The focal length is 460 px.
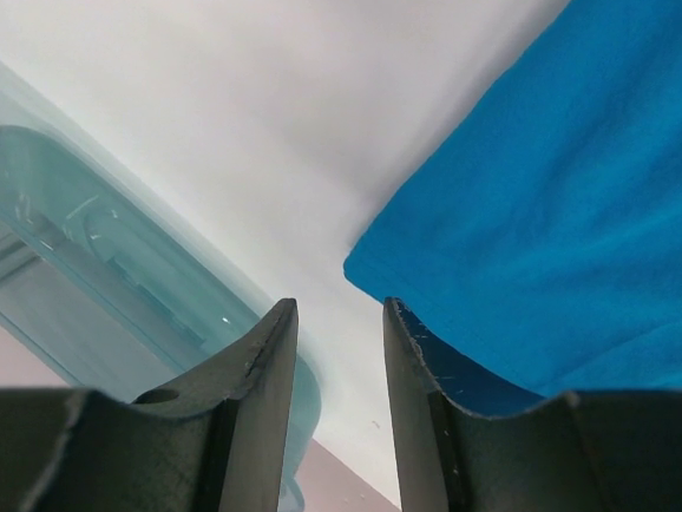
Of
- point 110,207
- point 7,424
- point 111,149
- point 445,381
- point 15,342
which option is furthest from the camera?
point 15,342

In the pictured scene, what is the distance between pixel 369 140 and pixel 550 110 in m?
0.070

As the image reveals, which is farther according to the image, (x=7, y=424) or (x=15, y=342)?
(x=15, y=342)

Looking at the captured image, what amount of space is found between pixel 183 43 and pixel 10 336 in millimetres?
388

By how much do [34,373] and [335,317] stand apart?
0.338 m

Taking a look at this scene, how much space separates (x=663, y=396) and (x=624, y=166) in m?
0.135

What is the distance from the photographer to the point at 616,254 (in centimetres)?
16.5

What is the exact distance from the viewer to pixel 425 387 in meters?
0.079

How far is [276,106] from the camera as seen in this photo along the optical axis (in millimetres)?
202

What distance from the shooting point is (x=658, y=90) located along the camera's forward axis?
12.8 cm

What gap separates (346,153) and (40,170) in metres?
0.276

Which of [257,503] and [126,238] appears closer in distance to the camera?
[257,503]

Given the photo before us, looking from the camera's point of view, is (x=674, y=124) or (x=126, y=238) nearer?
(x=674, y=124)

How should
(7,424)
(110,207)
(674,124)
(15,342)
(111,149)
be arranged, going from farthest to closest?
(15,342) > (110,207) > (111,149) > (674,124) > (7,424)

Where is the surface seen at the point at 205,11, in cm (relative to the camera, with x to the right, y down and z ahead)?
(-5.6, -10.2, 19.0)

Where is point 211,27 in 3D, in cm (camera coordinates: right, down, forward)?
(-5.5, -9.7, 19.4)

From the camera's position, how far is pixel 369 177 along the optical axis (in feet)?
0.657

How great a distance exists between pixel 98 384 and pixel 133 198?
0.751ft

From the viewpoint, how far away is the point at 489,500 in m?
0.056

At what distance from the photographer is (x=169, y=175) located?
279mm

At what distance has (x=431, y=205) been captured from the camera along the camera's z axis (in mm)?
193

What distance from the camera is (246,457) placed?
0.248 feet

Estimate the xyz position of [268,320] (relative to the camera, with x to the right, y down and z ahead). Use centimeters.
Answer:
(-1.9, 1.7, 12.1)
